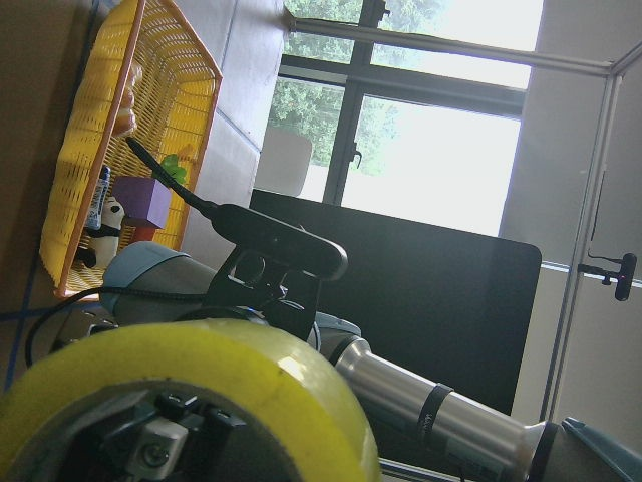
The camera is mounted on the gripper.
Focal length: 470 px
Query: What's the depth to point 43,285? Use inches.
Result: 22.6 inches
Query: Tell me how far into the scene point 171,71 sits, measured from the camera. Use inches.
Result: 29.8 inches
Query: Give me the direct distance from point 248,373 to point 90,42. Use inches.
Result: 22.0 inches
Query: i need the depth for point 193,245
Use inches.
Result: 40.0 inches
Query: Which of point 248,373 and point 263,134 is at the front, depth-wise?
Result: point 248,373
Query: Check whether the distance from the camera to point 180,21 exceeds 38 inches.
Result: no
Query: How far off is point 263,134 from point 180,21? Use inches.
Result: 27.7 inches
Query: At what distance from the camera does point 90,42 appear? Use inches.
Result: 22.4 inches
